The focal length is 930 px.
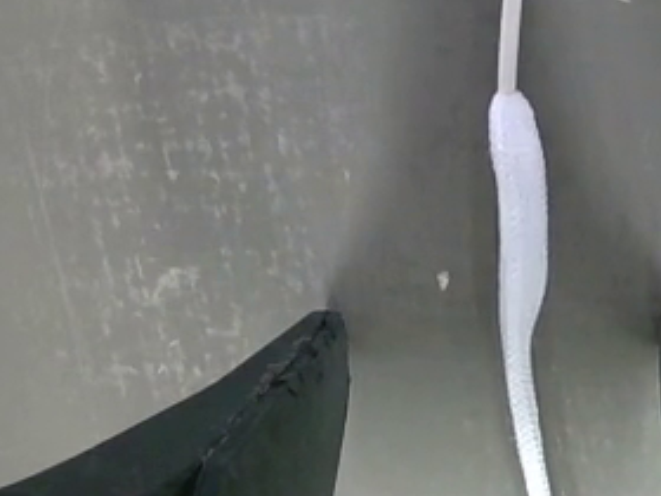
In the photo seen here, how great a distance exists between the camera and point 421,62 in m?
0.14

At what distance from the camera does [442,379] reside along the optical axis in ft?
0.51

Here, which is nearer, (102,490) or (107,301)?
(102,490)

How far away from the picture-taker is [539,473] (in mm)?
157

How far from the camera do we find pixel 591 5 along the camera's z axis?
12.8 cm

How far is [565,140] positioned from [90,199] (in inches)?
2.96

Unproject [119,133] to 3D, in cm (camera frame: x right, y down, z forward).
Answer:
(-3.2, -1.8, 14.9)

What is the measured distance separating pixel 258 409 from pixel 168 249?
2.26 inches

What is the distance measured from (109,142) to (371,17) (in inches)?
1.79

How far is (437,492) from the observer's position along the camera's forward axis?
163 mm

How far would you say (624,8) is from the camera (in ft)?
0.42

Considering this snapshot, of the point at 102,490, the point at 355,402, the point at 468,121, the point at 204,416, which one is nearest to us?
the point at 102,490

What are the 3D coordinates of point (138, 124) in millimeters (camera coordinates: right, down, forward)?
(-29, -19, 148)

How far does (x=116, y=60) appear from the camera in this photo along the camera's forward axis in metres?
0.14

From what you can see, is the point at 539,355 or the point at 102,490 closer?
the point at 102,490

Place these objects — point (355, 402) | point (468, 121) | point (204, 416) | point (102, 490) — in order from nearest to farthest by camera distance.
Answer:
1. point (102, 490)
2. point (204, 416)
3. point (468, 121)
4. point (355, 402)

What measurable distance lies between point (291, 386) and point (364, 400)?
0.159 ft

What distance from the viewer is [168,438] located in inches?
3.75

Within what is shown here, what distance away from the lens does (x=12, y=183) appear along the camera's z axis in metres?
0.15

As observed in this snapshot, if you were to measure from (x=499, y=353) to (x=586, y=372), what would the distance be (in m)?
0.01

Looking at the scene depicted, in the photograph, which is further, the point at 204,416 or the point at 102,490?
the point at 204,416

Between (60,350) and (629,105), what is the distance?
4.02 inches

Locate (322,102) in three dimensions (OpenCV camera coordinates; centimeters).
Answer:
(-0.1, -2.2, 14.1)
